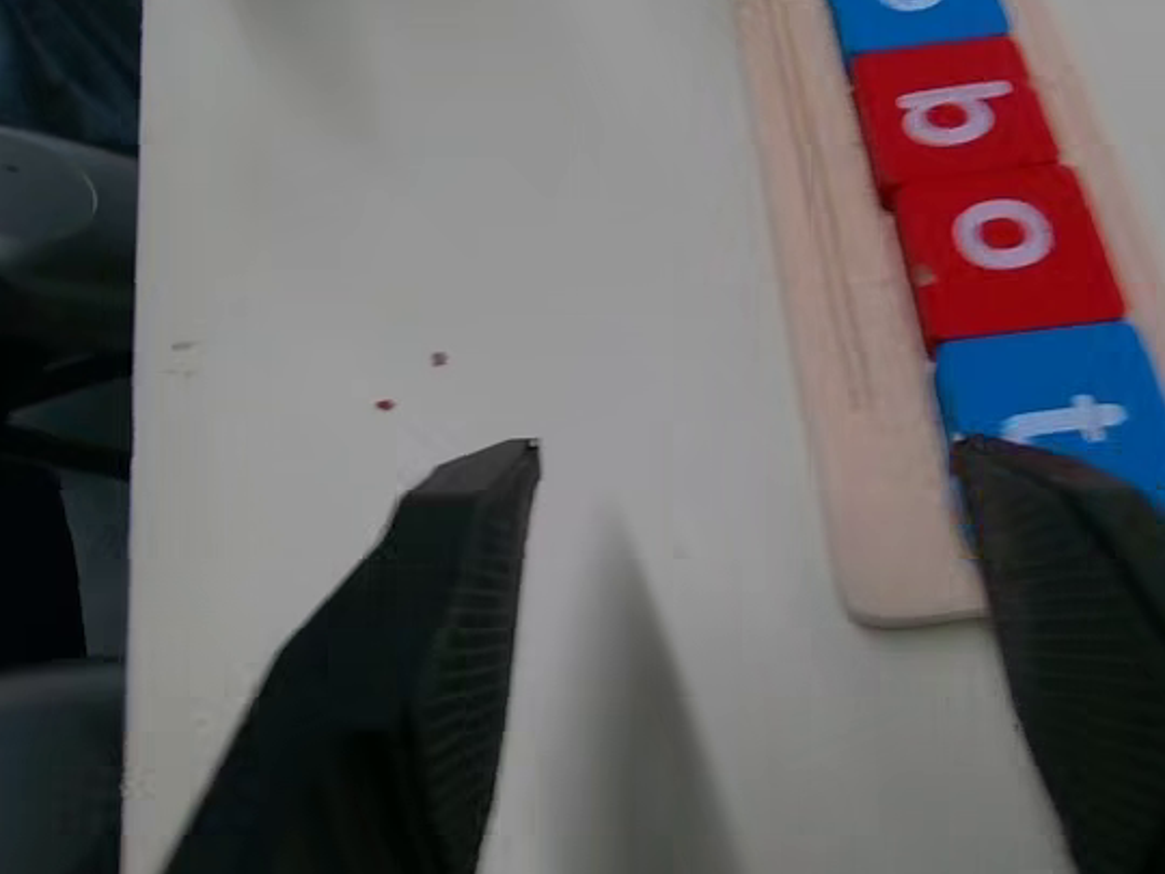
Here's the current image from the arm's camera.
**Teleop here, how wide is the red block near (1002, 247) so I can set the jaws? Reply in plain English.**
Maybe 0.033 m.

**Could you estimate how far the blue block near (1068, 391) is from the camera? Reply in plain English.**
The camera is 0.135 m from the blue block near (1068, 391).

